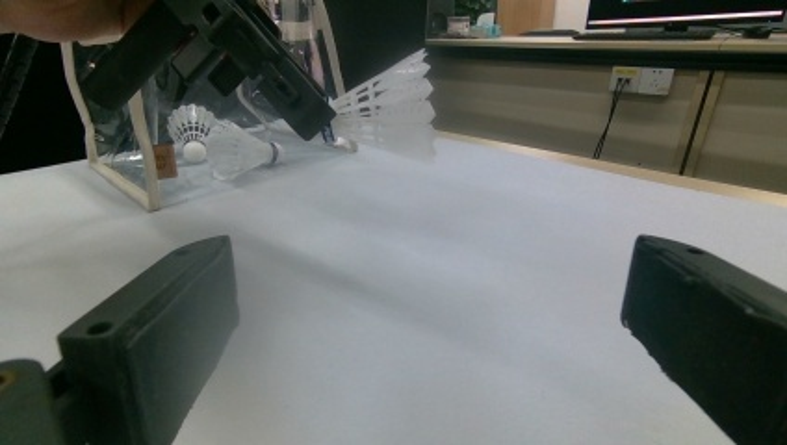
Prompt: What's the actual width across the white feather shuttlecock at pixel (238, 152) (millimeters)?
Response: 64 mm

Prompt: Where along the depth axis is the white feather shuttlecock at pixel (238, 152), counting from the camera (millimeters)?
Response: 427 mm

